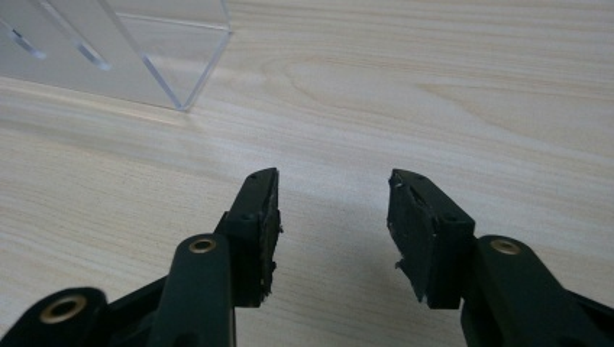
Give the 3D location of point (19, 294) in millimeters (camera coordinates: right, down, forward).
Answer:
(-120, 51, 131)

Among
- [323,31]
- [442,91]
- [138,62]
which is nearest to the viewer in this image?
[138,62]

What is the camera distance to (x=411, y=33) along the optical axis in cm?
17.8

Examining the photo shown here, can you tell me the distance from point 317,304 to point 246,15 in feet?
0.575

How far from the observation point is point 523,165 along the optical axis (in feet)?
0.446

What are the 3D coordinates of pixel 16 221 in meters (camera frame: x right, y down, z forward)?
(-0.136, 0.023, 0.147)

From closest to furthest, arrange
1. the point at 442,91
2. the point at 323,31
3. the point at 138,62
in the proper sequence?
the point at 138,62 < the point at 442,91 < the point at 323,31

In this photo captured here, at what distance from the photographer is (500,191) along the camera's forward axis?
0.433 ft

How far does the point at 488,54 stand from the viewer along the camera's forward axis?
0.166m

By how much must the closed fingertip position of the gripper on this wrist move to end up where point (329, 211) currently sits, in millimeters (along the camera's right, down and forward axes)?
(1, 10, 22)

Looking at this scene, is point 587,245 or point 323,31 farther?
point 323,31

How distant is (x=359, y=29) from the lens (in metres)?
0.183

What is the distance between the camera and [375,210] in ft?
0.438

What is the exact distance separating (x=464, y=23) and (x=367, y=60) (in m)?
0.061

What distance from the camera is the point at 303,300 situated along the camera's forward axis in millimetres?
120

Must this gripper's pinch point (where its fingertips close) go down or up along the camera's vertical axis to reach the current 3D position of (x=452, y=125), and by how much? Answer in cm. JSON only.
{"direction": "up", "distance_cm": 2.9}

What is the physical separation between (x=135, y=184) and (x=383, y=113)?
0.125m

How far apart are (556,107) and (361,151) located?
95mm

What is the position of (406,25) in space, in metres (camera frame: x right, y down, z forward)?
(0.058, -0.086, 0.181)

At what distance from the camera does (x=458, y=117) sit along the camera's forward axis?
15.0 centimetres

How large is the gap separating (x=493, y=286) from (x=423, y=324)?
68 millimetres

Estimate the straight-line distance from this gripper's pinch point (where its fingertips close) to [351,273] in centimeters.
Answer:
3.5

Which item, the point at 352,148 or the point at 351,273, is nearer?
the point at 351,273

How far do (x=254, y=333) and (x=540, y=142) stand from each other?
0.147m

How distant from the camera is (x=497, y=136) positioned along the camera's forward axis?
144 mm

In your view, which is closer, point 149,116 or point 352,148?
point 352,148

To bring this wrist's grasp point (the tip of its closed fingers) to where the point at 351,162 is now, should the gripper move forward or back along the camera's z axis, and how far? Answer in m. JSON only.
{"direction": "forward", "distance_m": 0.032}
